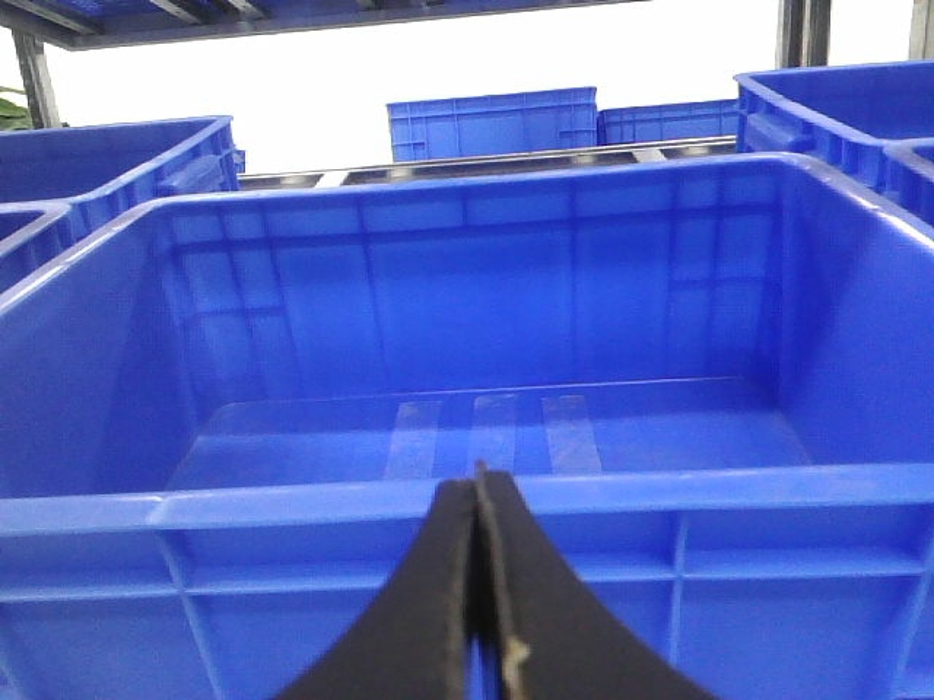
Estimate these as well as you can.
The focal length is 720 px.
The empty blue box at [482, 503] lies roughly eighteen millimetres from the fingertips.
